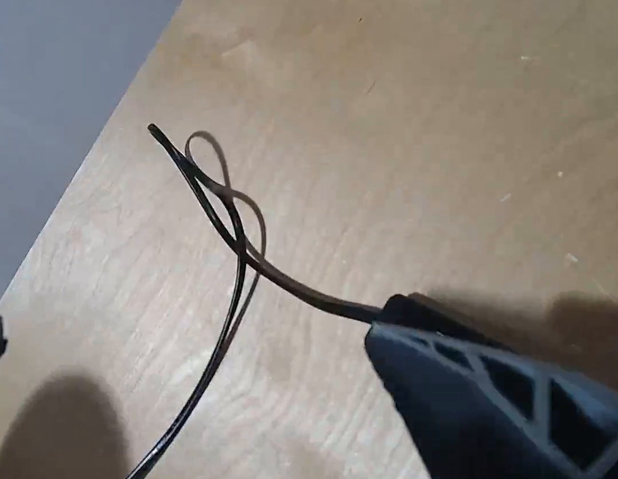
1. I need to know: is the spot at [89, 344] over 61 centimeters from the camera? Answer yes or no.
no
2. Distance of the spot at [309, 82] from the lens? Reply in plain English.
It's 32.8 centimeters away.
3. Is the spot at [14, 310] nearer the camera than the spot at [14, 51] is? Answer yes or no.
yes
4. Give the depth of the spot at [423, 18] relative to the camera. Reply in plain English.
About 28.9 centimeters.
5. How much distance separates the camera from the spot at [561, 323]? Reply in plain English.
Looks like 20.5 centimeters.
